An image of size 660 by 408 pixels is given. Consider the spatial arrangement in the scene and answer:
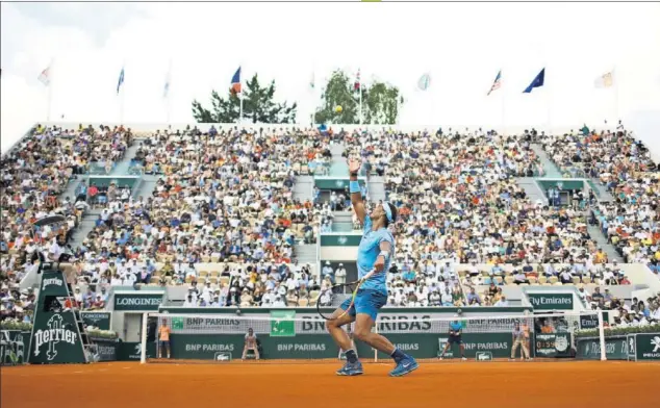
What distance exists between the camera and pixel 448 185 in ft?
141

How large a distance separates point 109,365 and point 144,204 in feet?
71.2

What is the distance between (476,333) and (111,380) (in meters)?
17.9

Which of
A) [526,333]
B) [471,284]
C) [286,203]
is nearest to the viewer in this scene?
[526,333]

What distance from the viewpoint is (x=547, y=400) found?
7887mm

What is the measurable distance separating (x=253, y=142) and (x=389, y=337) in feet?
76.0

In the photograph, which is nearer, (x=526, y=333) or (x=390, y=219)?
(x=390, y=219)

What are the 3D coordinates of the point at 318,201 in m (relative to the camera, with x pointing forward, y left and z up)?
(41.88, 0.61, 0.13)

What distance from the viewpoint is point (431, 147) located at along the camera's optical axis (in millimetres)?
47656

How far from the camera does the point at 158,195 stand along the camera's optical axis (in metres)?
41.4

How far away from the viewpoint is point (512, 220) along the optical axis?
1547 inches

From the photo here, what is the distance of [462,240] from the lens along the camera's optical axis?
121 feet

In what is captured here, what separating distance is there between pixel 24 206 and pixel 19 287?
806 centimetres

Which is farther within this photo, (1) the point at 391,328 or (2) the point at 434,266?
(2) the point at 434,266

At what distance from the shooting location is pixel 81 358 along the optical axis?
20.5 m

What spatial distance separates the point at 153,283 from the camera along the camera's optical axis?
108 feet

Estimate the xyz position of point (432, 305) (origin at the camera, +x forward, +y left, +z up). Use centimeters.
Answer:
(2933, -364, -360)

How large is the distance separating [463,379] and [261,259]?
79.0ft

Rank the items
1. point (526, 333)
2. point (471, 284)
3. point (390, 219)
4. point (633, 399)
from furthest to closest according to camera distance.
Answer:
point (471, 284)
point (526, 333)
point (390, 219)
point (633, 399)

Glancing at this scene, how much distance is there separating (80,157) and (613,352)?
31.6 m

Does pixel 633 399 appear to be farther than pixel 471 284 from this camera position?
No

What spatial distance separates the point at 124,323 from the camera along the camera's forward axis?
98.6 feet

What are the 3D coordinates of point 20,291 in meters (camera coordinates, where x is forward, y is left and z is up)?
(32.41, 12.14, -3.45)
